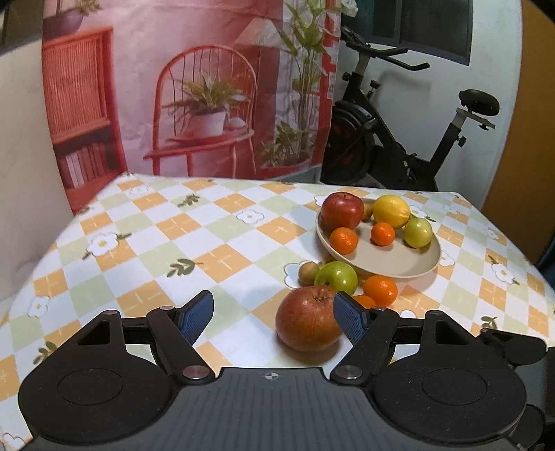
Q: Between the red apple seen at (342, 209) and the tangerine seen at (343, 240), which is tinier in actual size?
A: The tangerine.
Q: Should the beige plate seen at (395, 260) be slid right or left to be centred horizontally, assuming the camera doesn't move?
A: Left.
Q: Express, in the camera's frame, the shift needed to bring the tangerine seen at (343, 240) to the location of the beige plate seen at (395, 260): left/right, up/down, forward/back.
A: 0.083 m right, 0.030 m down, 0.011 m forward.
